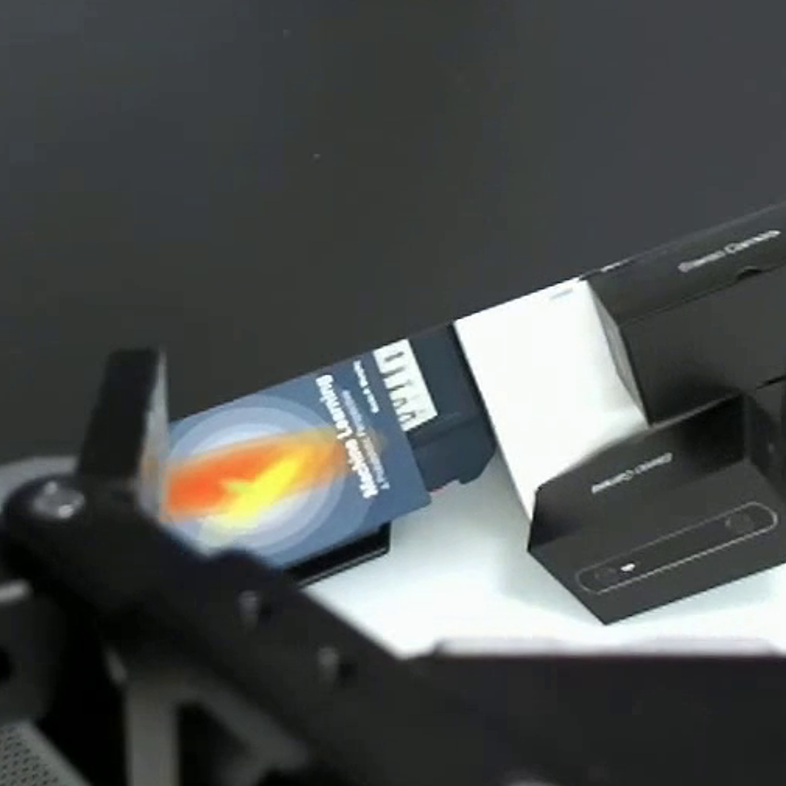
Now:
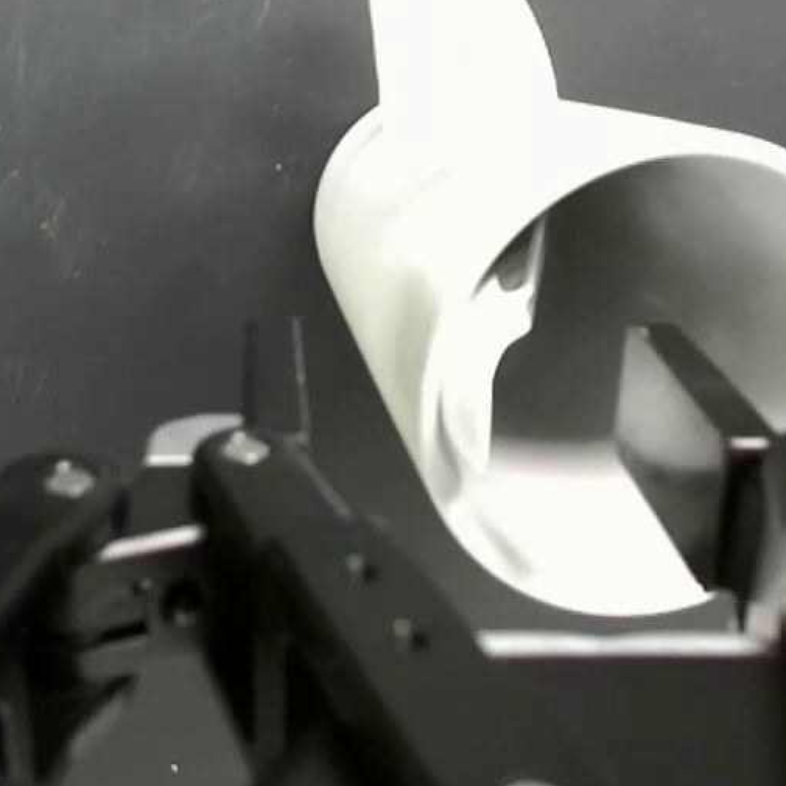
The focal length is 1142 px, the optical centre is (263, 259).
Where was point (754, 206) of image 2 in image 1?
out of view
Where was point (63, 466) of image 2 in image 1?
on the gripper
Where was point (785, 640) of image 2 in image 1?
on the gripper
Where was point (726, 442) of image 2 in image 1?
on the gripper
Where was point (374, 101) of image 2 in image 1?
out of view
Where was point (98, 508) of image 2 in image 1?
on the gripper
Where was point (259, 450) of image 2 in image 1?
on the gripper
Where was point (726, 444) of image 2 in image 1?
on the gripper
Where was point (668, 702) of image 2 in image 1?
on the gripper
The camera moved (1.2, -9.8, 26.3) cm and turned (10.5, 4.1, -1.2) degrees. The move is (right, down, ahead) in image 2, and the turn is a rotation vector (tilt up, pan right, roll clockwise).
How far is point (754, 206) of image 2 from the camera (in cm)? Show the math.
In image 1: out of view, so can't triangulate
Depth by eye: about 20.9 cm
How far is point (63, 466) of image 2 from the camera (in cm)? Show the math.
In image 1: it moves with the camera, so can't triangulate
Depth by eye: about 11.9 cm
